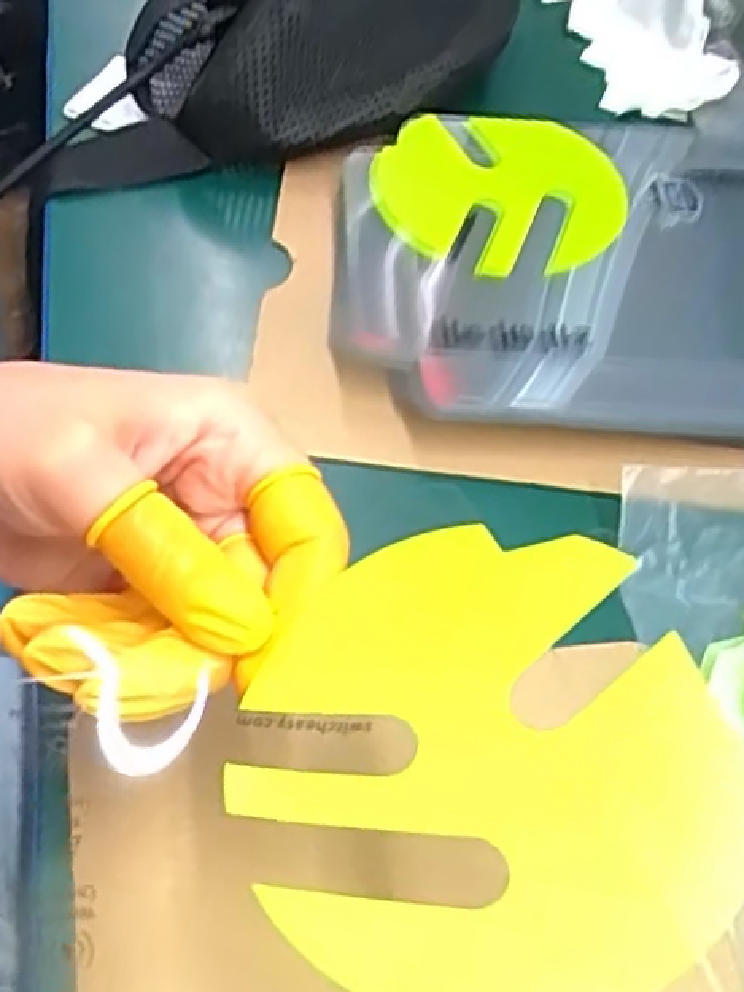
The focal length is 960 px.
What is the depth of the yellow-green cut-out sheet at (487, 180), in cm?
37.8
